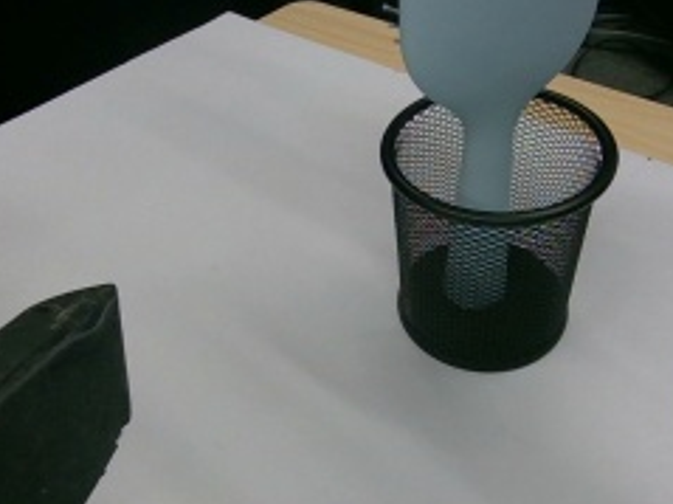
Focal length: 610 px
1. Find the distance between the brush @ <497, 18> and the camera. [mm] A rough figure will do. Don't use digits.
One hundred ninety millimetres.
2. The spot at <544, 105> or the spot at <573, 66>, farther from camera?
The spot at <573, 66>.
3. is the spot at <63, 29> more distant from the lens than the spot at <201, 480>
Yes.
4. how far away is the spot at <601, 353> from the camera in this shot
[mm] A rough figure will do. Don't use digits.
Two hundred seventy-eight millimetres.
5. The spot at <164, 294> farther than the spot at <657, 364> by (mm)? A rough figure will do. Don't use digits.
Sixty-two millimetres.
